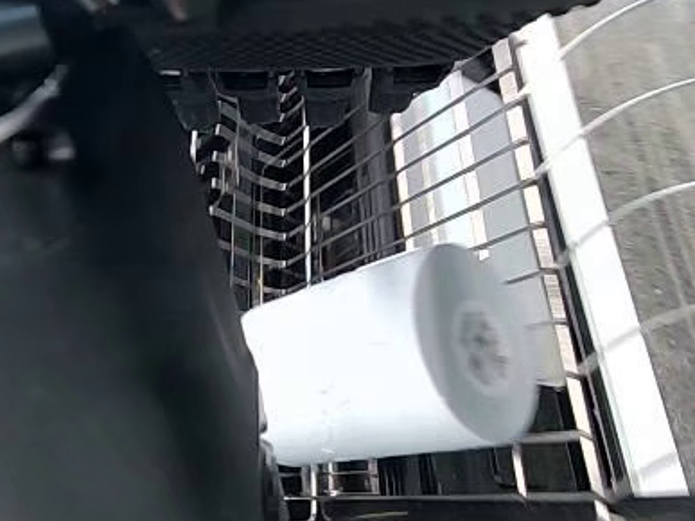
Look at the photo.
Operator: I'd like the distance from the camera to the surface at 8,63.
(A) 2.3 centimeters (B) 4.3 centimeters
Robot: B
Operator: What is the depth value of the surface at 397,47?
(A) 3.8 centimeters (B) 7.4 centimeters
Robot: B
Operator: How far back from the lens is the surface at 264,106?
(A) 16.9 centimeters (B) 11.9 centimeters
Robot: B
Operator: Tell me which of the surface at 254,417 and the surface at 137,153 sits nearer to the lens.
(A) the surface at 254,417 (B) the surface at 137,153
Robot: B
